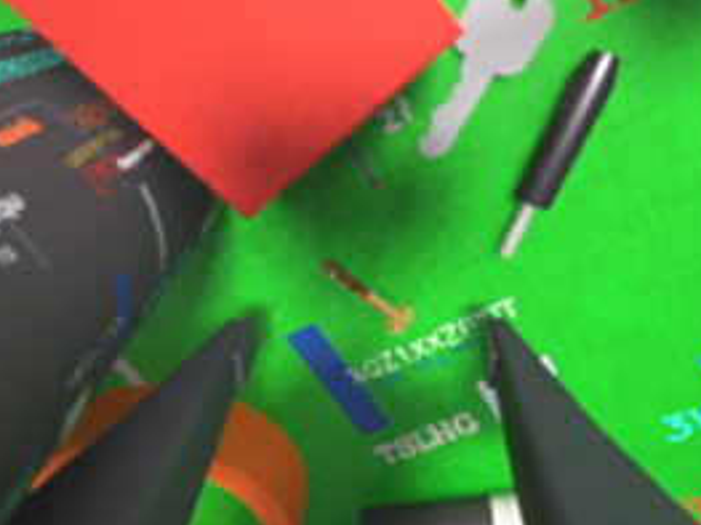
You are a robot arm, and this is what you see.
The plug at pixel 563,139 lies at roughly thirteen centimetres from the camera.
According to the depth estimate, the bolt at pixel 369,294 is sixteen centimetres from the camera.
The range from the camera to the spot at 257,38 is eight centimetres.
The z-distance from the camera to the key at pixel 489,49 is twelve centimetres.
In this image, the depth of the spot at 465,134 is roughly fourteen centimetres.
